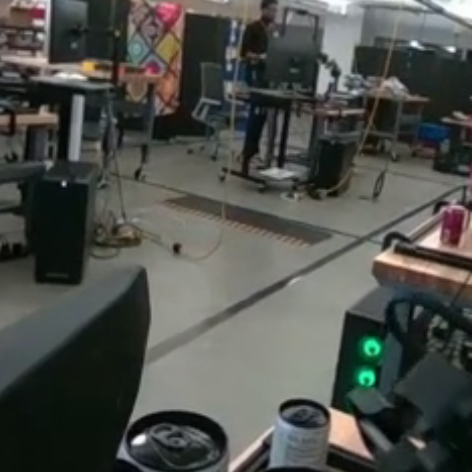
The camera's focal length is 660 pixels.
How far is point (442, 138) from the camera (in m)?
6.00
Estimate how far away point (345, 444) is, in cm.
87.2
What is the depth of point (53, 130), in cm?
400.1
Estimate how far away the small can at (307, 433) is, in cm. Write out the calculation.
Real size ≈ 5.7 cm
Endpoints: (273, 433), (329, 433)
Size in the image = 329 - 273 = 56 px
Distance = focal length * real size / size in the image = 660 * 5.7 / 56 = 67.2 cm
